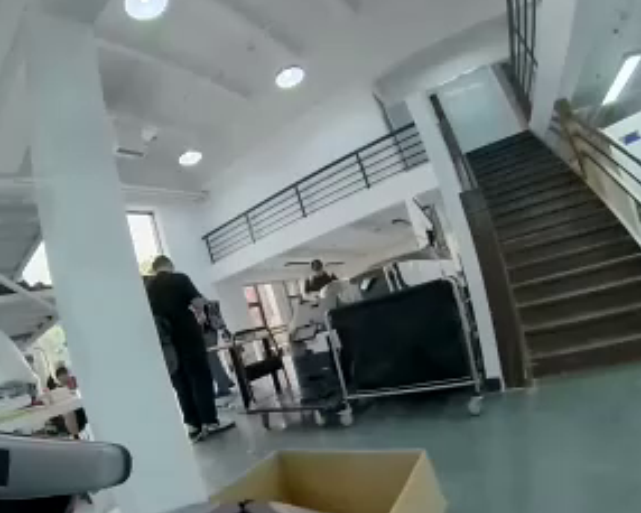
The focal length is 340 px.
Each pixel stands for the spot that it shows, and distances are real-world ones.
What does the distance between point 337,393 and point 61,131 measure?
89.27 inches

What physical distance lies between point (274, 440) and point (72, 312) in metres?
1.76

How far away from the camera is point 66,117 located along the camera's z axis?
1.03m

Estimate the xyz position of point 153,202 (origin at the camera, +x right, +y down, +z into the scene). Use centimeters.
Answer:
(-393.2, -143.1, 766.8)

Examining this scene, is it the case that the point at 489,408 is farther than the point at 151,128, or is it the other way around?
the point at 151,128

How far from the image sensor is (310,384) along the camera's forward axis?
9.468 feet

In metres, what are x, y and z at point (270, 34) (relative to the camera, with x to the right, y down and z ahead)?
(-0.714, -3.852, 5.584)

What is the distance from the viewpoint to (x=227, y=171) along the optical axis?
8478 mm

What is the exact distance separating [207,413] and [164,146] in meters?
6.38

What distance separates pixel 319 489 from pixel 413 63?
749.6 cm

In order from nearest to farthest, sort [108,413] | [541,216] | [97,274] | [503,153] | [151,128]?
1. [108,413]
2. [97,274]
3. [541,216]
4. [503,153]
5. [151,128]

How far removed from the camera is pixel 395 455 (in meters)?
0.97

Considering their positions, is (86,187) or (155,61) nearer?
(86,187)

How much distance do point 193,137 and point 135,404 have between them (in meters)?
7.62

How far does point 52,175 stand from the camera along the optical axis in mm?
937

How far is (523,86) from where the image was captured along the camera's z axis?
17.120ft

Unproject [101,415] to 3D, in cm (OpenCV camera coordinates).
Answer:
(-65.6, 46.4, 81.0)

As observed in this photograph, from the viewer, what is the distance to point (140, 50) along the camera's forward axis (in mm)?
4756

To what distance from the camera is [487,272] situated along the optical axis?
2.18 meters

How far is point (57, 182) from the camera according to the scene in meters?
0.94

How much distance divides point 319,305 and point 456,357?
1568 mm

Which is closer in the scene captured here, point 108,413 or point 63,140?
point 108,413

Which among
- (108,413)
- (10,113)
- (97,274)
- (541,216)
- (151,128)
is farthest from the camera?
(151,128)
